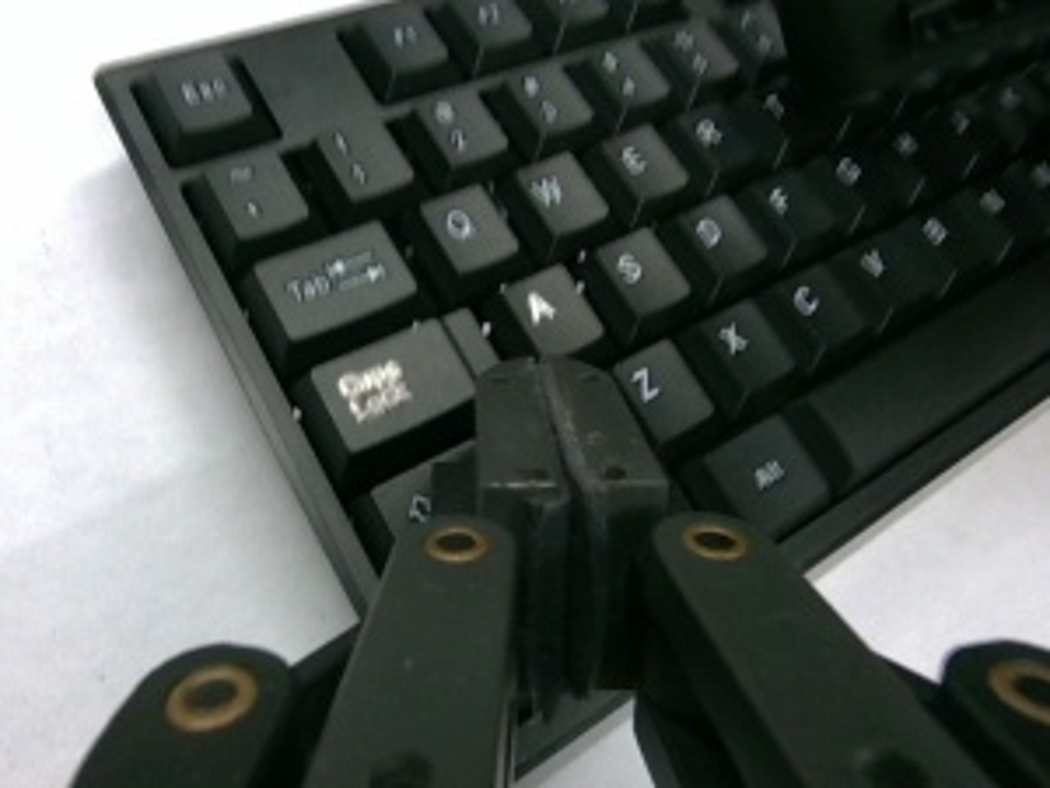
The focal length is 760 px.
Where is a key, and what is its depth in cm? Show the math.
Pixel: (330, 292)
Edges: (258, 327), (401, 262)
Span in pixels = sqrt((401 - 258)^2 + (327 - 262)^2) = 157 px
True span: about 2.4 cm
Depth = focal length * true span / span in pixels = 760 * 2.4 / 157 = 11.6 cm
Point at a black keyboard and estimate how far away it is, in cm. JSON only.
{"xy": [477, 173], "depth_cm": 13.3}
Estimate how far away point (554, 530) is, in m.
0.073
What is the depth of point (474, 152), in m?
0.132
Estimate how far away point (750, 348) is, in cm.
12.8
